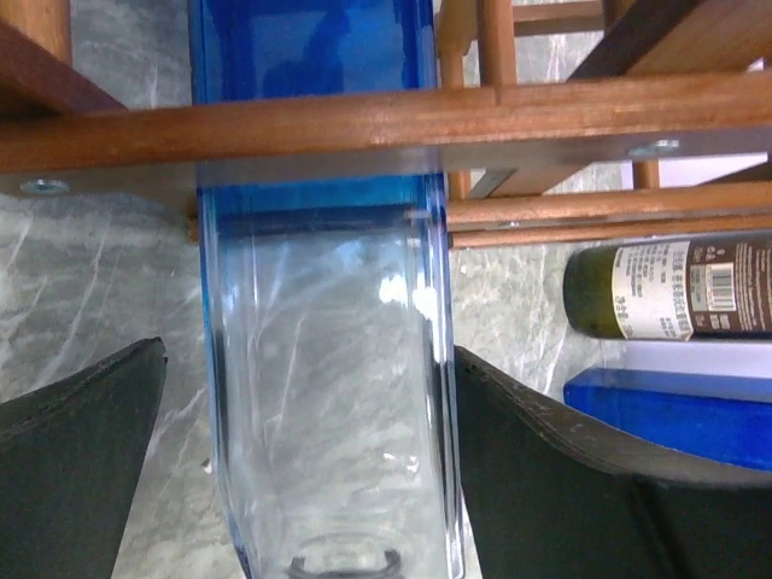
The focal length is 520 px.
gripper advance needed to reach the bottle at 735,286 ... 12.6 centimetres
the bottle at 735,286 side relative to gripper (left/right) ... Right
